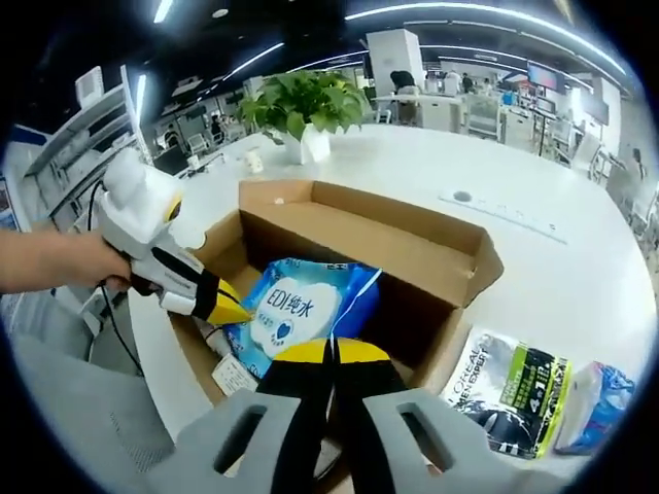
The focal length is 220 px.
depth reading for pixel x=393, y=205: 30.1 cm
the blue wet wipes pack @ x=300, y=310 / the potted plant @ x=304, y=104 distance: 52.9 cm
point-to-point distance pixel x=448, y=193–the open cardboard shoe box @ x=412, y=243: 21.9 cm
